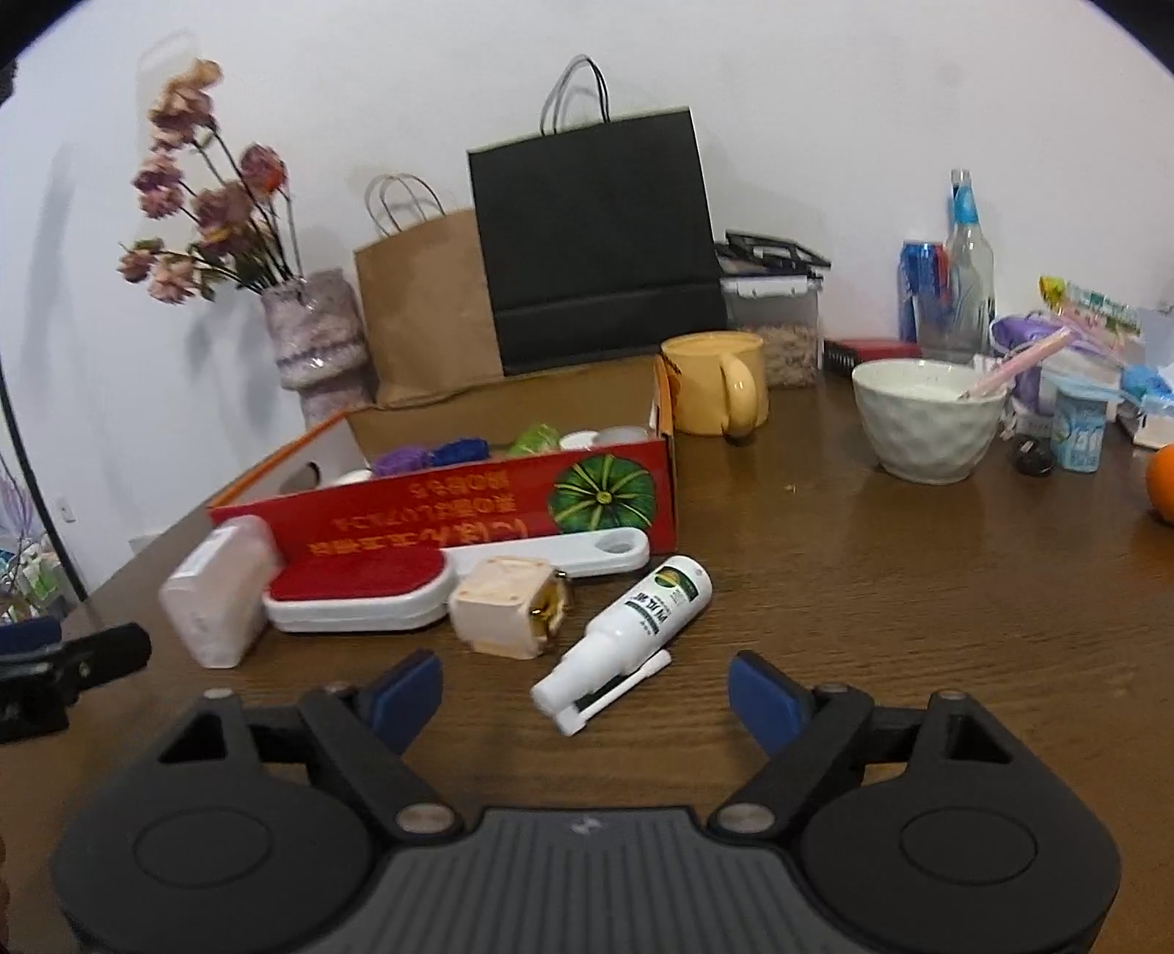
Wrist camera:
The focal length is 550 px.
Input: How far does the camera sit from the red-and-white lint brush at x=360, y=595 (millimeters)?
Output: I'd estimate 279 millimeters.
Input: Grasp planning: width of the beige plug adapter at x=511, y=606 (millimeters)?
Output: 55 millimeters wide.
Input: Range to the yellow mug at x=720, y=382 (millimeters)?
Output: Maybe 445 millimeters.
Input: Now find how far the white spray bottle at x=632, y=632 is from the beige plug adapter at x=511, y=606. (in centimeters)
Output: Estimated: 5.6 centimeters.
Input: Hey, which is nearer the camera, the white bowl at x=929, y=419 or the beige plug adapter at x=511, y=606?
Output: The beige plug adapter.
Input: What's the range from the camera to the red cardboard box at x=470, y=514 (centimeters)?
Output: Looks like 30.9 centimeters.
